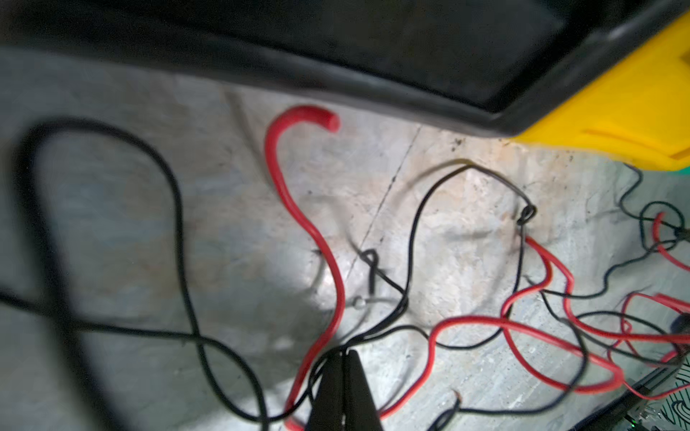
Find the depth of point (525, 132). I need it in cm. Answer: Roughly 6cm.
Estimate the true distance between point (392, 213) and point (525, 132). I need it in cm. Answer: My estimate is 5cm.
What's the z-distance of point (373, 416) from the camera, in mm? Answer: 62mm or so.
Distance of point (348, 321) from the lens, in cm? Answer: Maybe 10cm.
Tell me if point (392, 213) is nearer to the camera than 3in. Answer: No.
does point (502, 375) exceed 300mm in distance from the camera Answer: No.
